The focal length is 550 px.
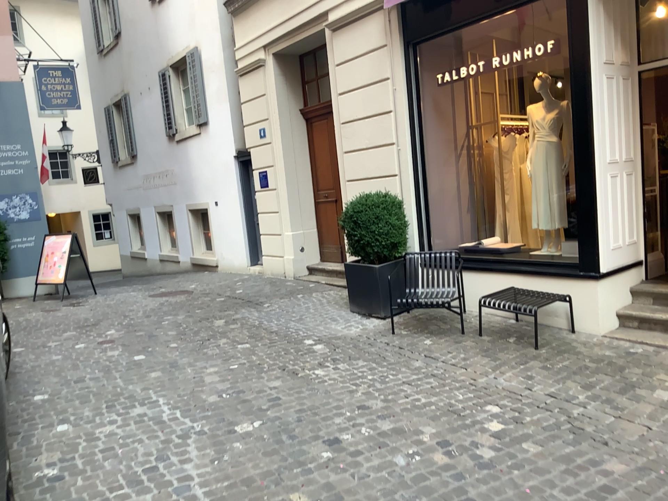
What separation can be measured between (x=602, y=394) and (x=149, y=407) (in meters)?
3.16

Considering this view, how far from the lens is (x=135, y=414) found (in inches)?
146

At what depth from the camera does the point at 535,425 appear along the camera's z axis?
3.42 m

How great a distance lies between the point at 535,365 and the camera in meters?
4.45

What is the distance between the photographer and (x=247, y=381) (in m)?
4.35

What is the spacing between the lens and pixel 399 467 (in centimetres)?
295

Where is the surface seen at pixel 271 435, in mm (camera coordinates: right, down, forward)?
(-345, 1124, 3363)

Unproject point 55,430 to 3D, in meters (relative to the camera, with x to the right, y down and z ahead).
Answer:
(-1.72, 1.13, 3.48)

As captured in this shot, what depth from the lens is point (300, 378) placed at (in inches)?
172

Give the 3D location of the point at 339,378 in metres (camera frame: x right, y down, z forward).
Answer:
(0.09, 1.00, 4.35)

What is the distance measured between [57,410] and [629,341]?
452cm

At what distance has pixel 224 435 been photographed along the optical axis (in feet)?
11.1

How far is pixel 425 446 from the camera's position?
3.18 meters

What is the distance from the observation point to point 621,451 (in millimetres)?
3082
